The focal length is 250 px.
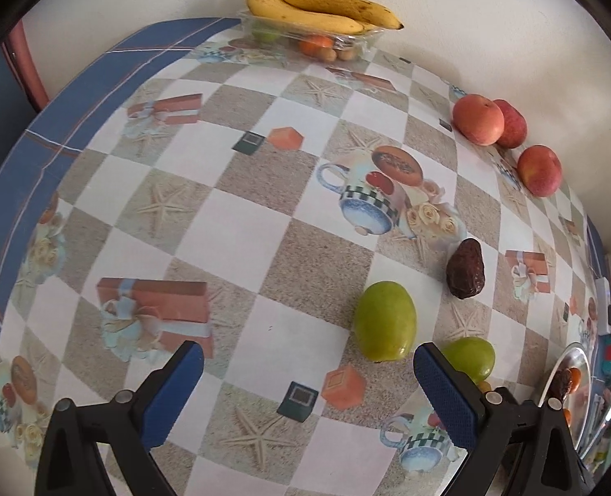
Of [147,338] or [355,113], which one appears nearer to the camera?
[147,338]

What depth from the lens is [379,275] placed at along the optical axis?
0.572 ft

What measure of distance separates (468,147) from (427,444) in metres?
0.312

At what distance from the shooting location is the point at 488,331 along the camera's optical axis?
17.1 cm

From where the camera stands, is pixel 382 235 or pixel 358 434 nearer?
pixel 358 434

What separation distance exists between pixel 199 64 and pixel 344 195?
0.256 m

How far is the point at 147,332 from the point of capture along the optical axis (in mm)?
136

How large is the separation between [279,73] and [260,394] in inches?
12.10

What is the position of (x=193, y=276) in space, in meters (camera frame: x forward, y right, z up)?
(0.155, -0.073, -0.018)

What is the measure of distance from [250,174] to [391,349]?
0.515ft

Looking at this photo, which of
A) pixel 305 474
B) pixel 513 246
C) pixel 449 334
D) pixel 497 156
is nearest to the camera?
pixel 305 474

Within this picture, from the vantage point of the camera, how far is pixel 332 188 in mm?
192

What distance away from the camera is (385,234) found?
18.6 centimetres

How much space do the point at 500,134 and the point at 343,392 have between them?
336 mm

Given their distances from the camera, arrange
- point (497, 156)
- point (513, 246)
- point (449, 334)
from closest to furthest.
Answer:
point (449, 334)
point (513, 246)
point (497, 156)

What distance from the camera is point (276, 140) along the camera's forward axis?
0.657ft

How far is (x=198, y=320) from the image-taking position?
0.475ft

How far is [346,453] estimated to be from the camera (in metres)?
0.125

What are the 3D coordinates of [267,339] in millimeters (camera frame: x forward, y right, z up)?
(148, -23, -56)

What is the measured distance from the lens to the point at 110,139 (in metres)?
0.184

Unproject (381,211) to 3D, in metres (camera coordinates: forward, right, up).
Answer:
(0.192, 0.059, 0.029)

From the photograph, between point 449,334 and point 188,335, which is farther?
point 449,334

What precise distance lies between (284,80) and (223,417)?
0.309 metres
